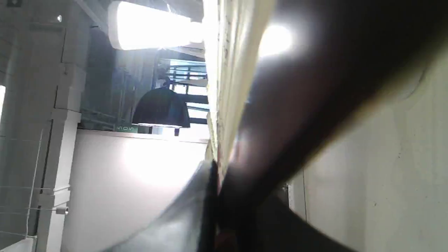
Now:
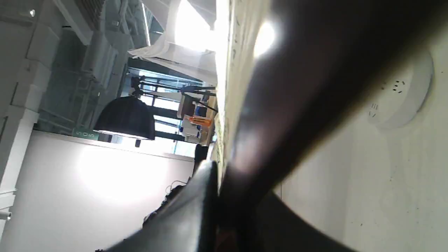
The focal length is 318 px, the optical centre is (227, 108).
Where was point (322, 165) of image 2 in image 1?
[336, 143]
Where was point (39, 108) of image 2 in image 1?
[80, 108]
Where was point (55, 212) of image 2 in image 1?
[107, 203]
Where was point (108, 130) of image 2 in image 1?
[145, 122]
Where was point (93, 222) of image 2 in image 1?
[142, 209]
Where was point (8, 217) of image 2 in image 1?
[66, 211]
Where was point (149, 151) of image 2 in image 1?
[187, 139]
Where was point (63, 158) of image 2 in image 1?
[108, 152]
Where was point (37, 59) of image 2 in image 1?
[72, 62]
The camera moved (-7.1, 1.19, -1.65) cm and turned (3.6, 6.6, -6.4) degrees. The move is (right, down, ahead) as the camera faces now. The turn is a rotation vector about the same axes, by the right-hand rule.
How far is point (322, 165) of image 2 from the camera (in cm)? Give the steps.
Match in image 1: (336, 143)
Lens distortion: small
Corrected for the turn = (336, 143) rotated by (-3.6, -6.6, 6.4) degrees = (292, 172)
Parallax in x = 292 - 322 = -30 px
Pixels from centre = 292 - 227 = 65 px
Depth = (focal length * move right - pixels from centre * move ahead) / parallax = (318 * (-7.1) - 65 * (-1.65)) / (-30) = (-2257.8 - (-107.25)) / (-30) = -2150.55 / (-30) = 71.7 cm
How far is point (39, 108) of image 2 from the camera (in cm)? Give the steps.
Match in image 1: (80, 108)
Lens distortion: small
Corrected for the turn = (80, 108) rotated by (-3.6, -6.6, 6.4) degrees = (33, 109)
Parallax in x = 33 - 39 = -6 px, too small to triangulate
Estimated depth: about 441.0 cm
